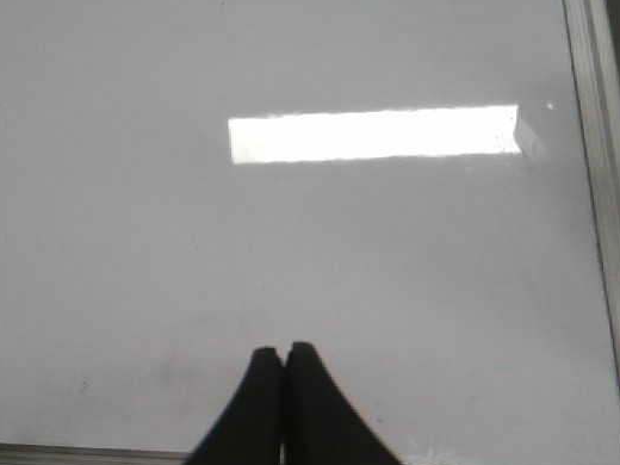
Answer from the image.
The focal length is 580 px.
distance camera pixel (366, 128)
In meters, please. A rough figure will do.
0.29 meters.
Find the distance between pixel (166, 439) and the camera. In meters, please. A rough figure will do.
0.25 meters.
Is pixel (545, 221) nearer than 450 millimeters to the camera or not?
Yes.
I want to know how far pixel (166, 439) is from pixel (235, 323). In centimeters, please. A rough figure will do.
6 centimeters.
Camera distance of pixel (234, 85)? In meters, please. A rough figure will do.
0.30 meters.
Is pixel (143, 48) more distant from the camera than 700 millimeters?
No.
